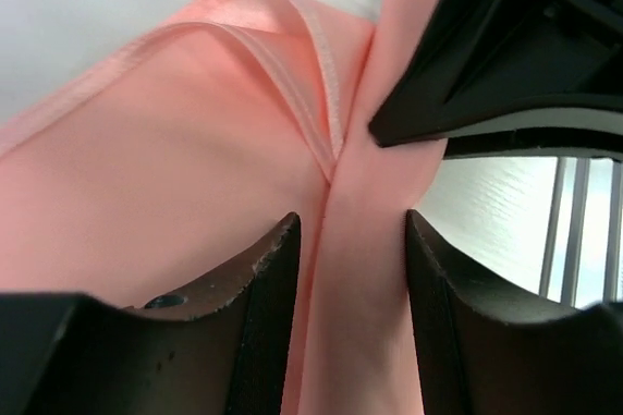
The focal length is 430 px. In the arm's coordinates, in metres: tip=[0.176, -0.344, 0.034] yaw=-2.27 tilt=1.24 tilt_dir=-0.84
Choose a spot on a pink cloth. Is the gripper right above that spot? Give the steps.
Pink cloth: pixel (222, 124)
Going straight down, the gripper lands at: (337, 226)
Gap right in the image ≈ -0.043 m
Gap up in the image ≈ 0.039 m
Image right, in the arm's axes = (cos(yaw), sin(yaw)) = (cos(-2.27), sin(-2.27)) = (-0.644, -0.765)
Image up, in the arm's axes = (-sin(yaw), cos(yaw)) = (0.765, -0.644)
Move = gap right × image right + gap up × image up = -0.043 × (-0.644, -0.765) + 0.039 × (0.765, -0.644) = (0.058, 0.008) m
Target = tip + move = (0.176, -0.344) + (0.058, 0.008) = (0.234, -0.336) m
Length of the move = √(0.058² + 0.008²) = 0.059 m
Lined up (within 0.02 m)? 0.059 ≥ 0.02, so no
